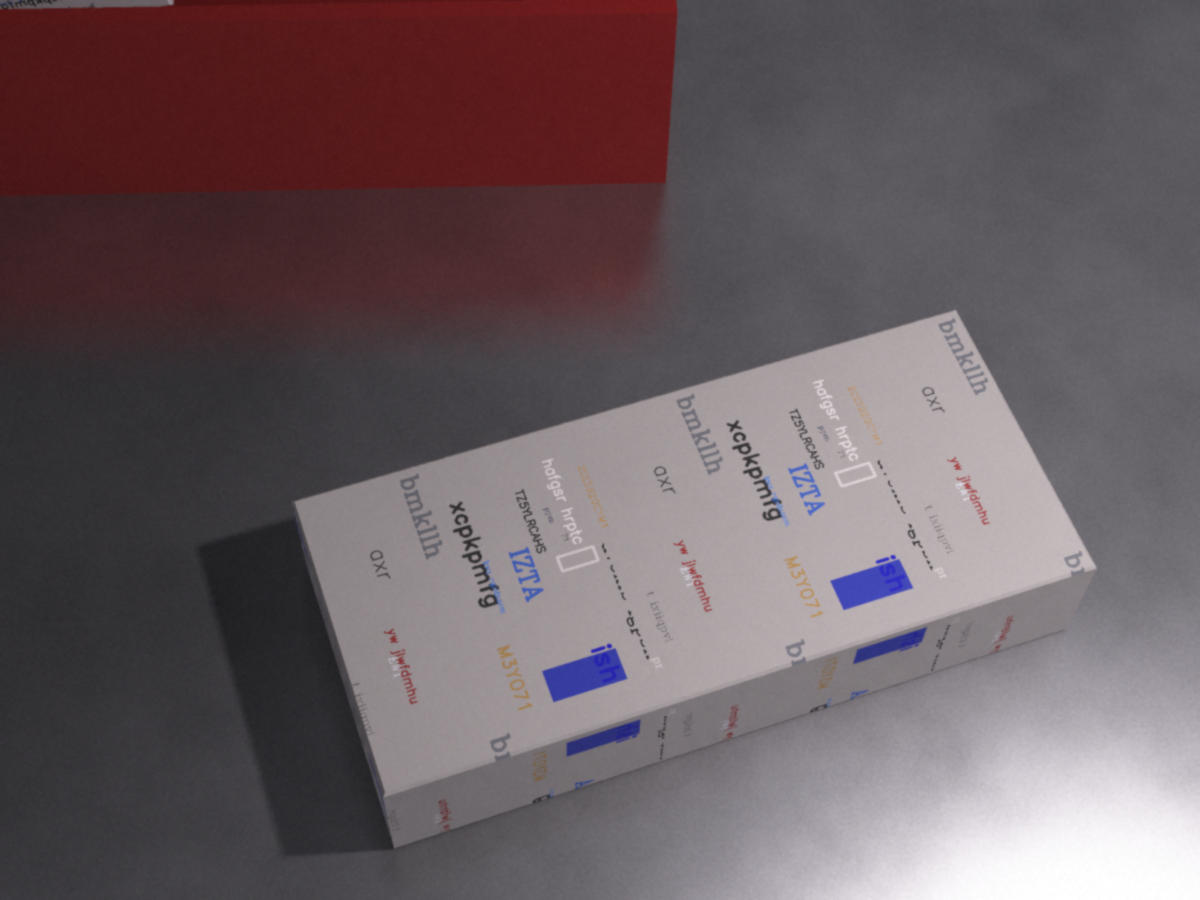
1. what is distance of the box seen at [684, 571] to the camera
No need to be exact. Don't use digits.
Fifty centimetres.
2. How far are pixel [807, 634] and the box seen at [684, 571] from each other? No need to be exact. Don't use digits.
Four centimetres.
3. what depth is pixel [530, 71] at
No need to be exact. Don't use digits.
Fifty-six centimetres.
4. How far from the camera would you say pixel [456, 378] is? No need to be exact. Don't use digits.
Fifty-seven centimetres.
5. Of pixel [807, 634] and pixel [1181, 306], which is a longer way from the camera?
Pixel [1181, 306].
